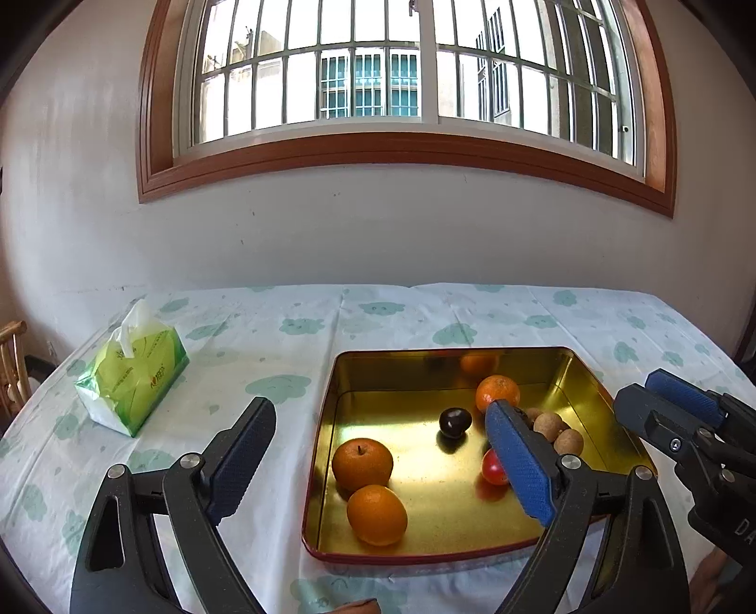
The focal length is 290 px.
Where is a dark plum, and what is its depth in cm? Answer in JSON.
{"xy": [455, 422], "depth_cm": 21.6}
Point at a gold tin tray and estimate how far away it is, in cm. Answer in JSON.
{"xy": [605, 401], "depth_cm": 18.7}
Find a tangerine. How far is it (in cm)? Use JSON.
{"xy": [496, 390], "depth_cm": 23.1}
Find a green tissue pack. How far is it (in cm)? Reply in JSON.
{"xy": [134, 378], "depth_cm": 21.0}
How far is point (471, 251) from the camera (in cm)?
60.4
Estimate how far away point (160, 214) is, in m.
0.566
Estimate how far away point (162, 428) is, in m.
0.213
